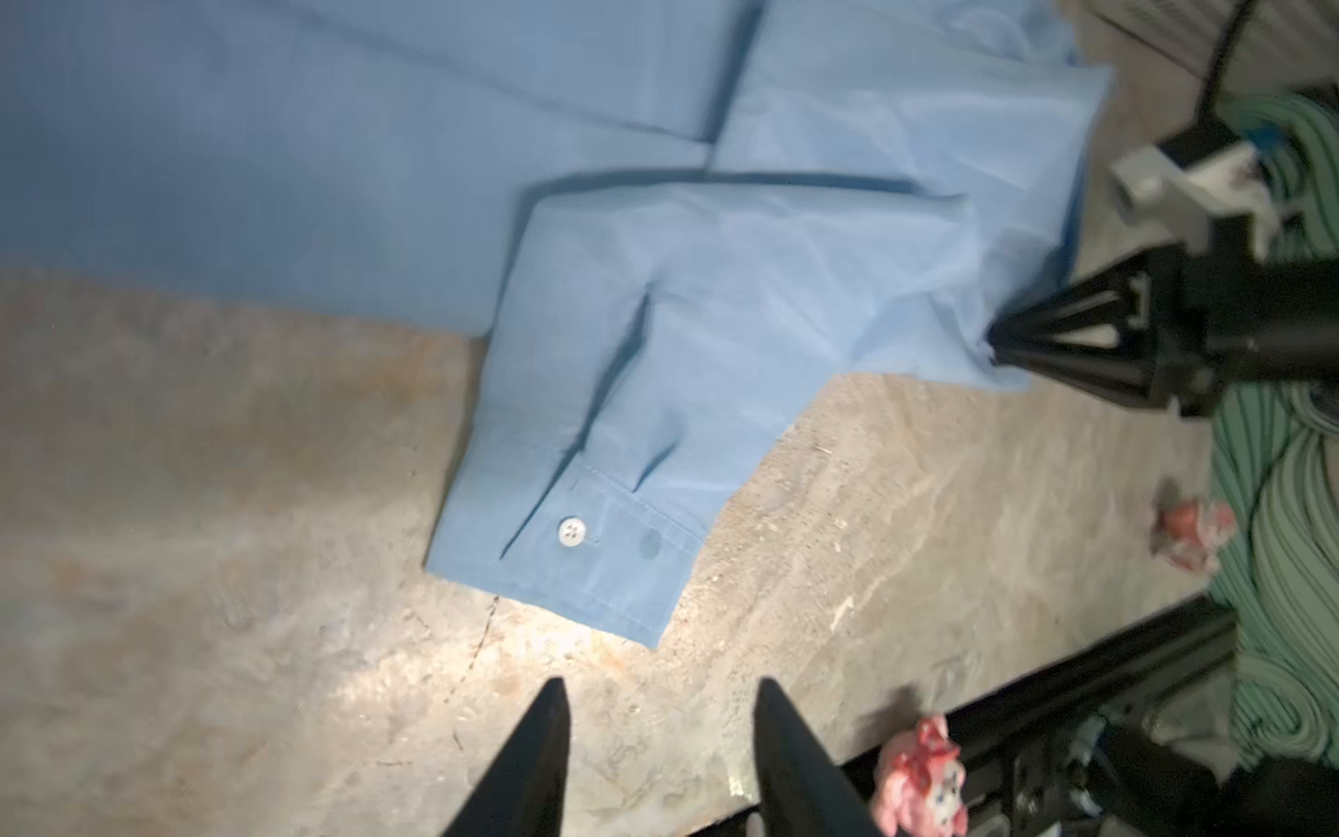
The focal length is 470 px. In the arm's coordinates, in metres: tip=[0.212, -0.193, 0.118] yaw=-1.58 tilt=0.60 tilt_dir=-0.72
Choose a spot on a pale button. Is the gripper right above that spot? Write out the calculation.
Pale button: at (574, 527)
Spot straight below the gripper: (545, 553)
Gap right in the image ~ 0.012 m
Gap up in the image ~ 0.009 m
Image right, in the arm's axes = (cos(yaw), sin(yaw)) = (cos(-1.58), sin(-1.58)) = (-0.009, -1.000)
Image up, in the arm's axes = (-sin(yaw), cos(yaw)) = (1.000, -0.009)
Move = gap right * image right + gap up * image up = 0.012 * (-0.009, -1.000) + 0.009 * (1.000, -0.009) = (0.009, -0.012) m
New position = tip + move = (0.212, -0.193) + (0.009, -0.012) = (0.221, -0.205) m
Distance to move = sqrt(0.009**2 + (-0.012)**2) = 0.015 m
Lined up (within 0.02 m)? 0.015 < 0.02, so yes
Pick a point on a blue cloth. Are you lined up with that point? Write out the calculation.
Blue cloth: at (690, 300)
Spot straight below the gripper: (545, 553)
Gap right in the image ~ 0.052 m
Gap up in the image ~ 0.096 m
Image right, in the arm's axes = (cos(yaw), sin(yaw)) = (cos(-1.58), sin(-1.58)) = (-0.009, -1.000)
Image up, in the arm's axes = (-sin(yaw), cos(yaw)) = (1.000, -0.009)
Move = gap right * image right + gap up * image up = 0.052 * (-0.009, -1.000) + 0.096 * (1.000, -0.009) = (0.096, -0.053) m
New position = tip + move = (0.212, -0.193) + (0.096, -0.053) = (0.308, -0.246) m
Distance to move = sqrt(0.096**2 + (-0.053)**2) = 0.110 m
Lined up (within 0.02 m)? 0.110 >= 0.02, so no
